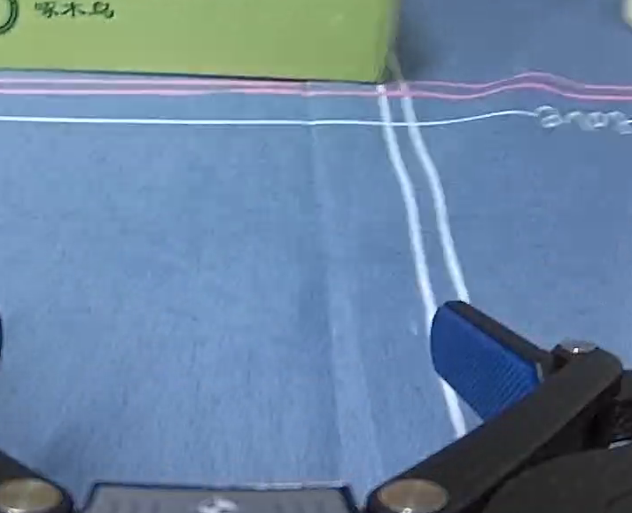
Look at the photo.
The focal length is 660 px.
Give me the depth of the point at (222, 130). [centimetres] 30.9
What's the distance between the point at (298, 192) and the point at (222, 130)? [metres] 0.060
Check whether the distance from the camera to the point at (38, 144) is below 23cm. No
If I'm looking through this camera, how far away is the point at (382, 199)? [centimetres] 27.5
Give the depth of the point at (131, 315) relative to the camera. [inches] 8.4
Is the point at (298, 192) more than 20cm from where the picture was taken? Yes
